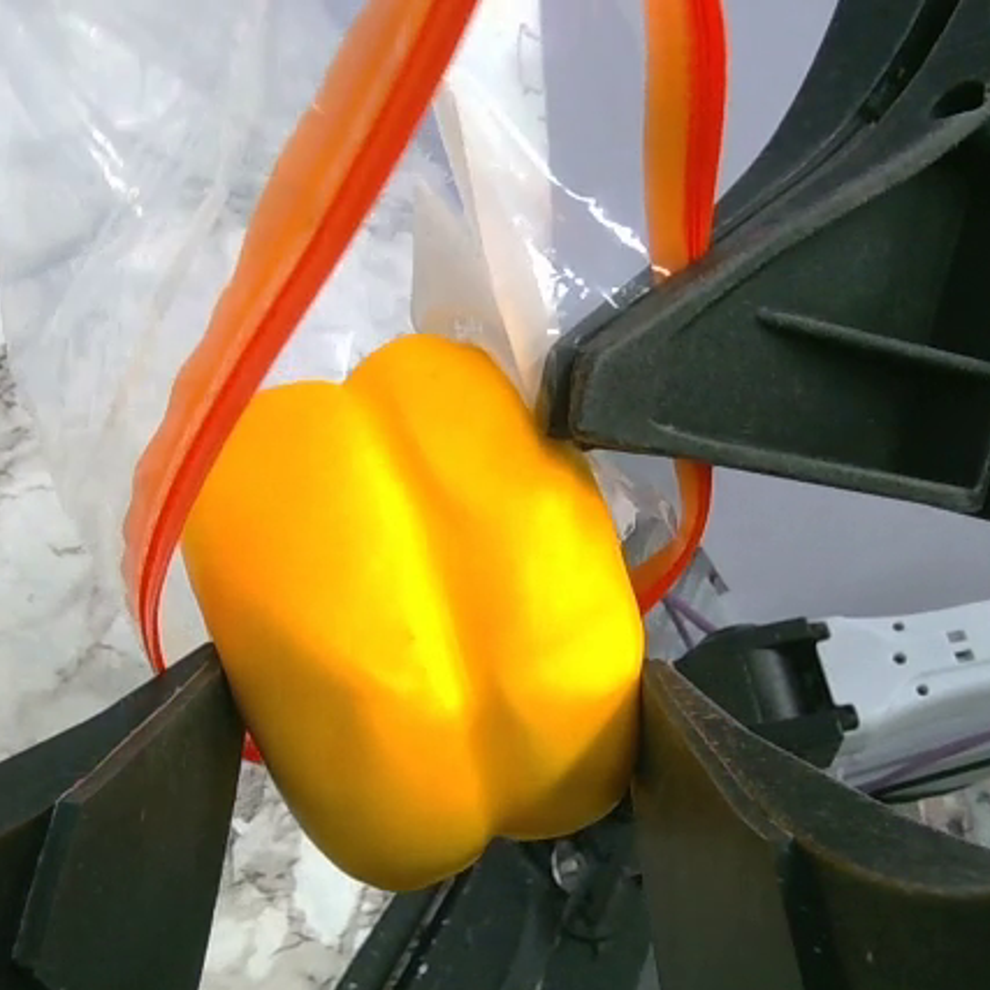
1. Does the yellow pepper near <404, 562> measure less than 1 inch from side to side? (Y/N)
N
